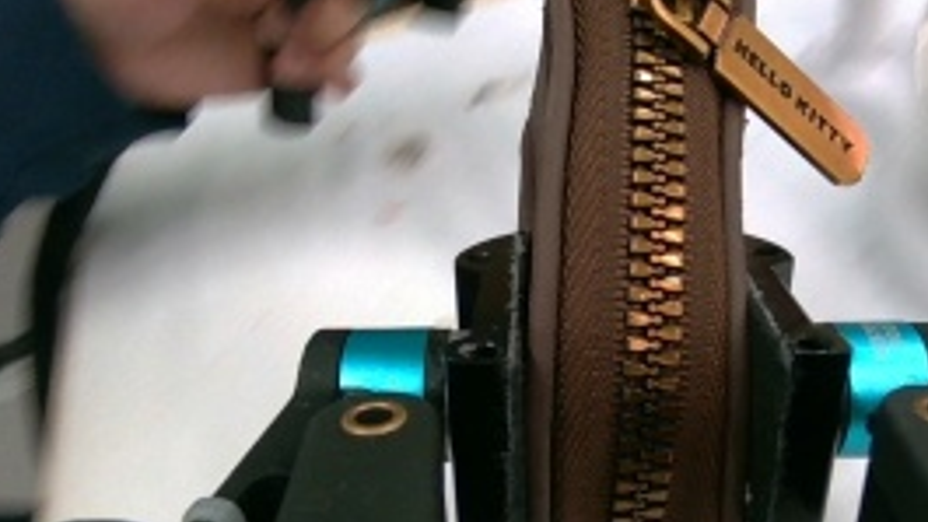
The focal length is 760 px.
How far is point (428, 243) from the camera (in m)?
0.323
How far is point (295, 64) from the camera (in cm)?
29.9
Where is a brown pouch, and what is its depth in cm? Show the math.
Position in the image: (632, 201)
Edge pixels: (530, 274), (744, 279)
Apparent size = sqrt((744 - 530)**2 + (279 - 274)**2) = 214 px
Actual size ~ 2.6 cm
Distance = focal length * actual size / apparent size = 760 * 2.6 / 214 = 9.2 cm
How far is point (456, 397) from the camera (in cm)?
8.5
